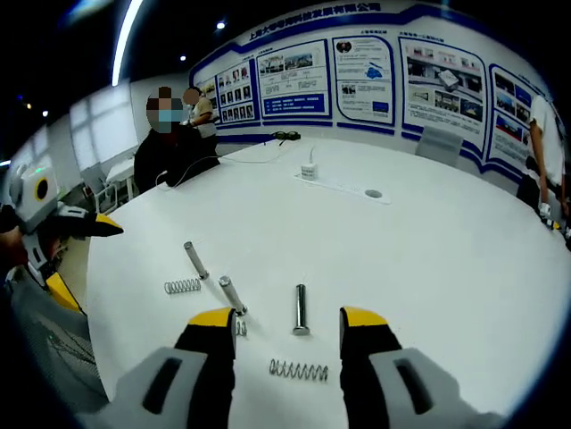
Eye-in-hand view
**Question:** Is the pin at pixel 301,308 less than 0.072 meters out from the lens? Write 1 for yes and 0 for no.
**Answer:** 0

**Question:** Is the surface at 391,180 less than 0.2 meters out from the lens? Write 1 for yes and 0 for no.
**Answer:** 0

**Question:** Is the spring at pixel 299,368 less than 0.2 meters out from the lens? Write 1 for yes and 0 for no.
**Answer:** 1

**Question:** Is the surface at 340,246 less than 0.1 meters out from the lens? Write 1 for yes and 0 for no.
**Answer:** 0

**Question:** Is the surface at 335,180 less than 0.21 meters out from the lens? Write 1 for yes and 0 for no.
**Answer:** 0

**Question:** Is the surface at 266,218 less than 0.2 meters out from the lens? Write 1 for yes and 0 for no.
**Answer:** 0

